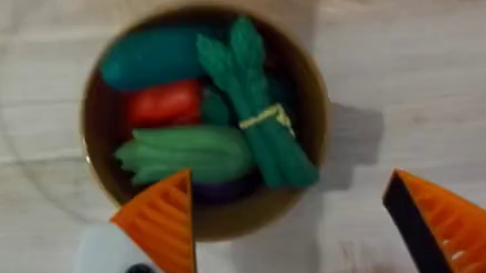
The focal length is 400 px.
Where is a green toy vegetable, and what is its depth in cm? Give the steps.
Position in the image: (207, 148)
Endpoints: (115, 155), (250, 153)
Apparent size = √((250 - 115)² + (155 - 153)²) = 135 px
Real size ≈ 9.0 cm
Distance = focal length · real size / apparent size = 400 · 9.0 / 135 = 26.7 cm
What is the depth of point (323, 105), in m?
0.231
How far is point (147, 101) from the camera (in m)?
0.262
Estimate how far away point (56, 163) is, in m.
0.352
